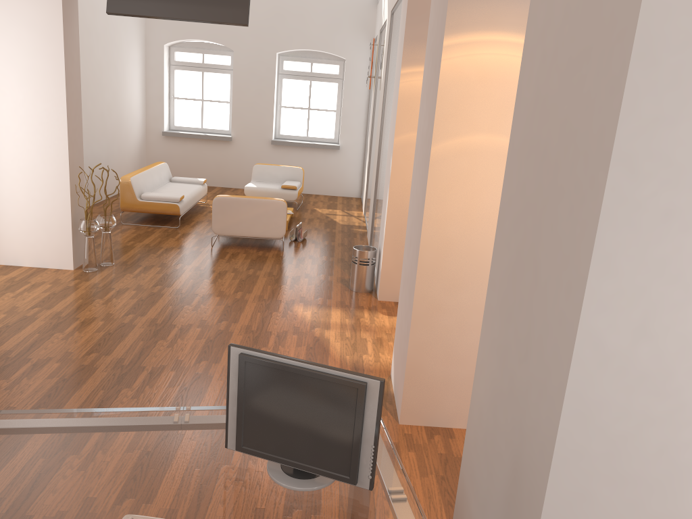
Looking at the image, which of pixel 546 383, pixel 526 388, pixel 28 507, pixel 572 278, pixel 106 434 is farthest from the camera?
pixel 106 434

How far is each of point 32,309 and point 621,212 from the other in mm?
5095

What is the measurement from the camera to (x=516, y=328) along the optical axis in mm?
1599

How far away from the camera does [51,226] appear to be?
6073 millimetres

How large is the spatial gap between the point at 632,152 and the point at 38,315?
500cm

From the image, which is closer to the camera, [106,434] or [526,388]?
[526,388]

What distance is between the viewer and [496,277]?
1.83 meters

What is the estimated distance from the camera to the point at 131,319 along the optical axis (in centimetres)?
505

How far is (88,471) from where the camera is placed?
1.91 metres

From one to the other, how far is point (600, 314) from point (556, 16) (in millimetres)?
758

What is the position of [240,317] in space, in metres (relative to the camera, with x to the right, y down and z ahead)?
(-0.93, 0.52, 5.29)

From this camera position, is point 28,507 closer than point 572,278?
No

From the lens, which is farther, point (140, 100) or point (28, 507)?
point (140, 100)

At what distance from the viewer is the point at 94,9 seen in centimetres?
887

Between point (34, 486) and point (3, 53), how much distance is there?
515 centimetres

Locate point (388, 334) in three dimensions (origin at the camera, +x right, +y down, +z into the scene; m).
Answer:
(0.37, 0.65, 5.18)

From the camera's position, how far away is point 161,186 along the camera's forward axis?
928 cm

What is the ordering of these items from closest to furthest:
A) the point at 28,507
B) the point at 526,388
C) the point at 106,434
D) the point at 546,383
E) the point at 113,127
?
the point at 546,383 → the point at 526,388 → the point at 28,507 → the point at 106,434 → the point at 113,127

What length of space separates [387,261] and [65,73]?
11.7 ft

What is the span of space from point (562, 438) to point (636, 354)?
0.24 metres

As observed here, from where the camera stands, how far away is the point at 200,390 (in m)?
3.99

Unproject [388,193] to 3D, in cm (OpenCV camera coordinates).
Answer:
(41, -64, 580)

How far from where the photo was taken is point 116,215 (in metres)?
8.79
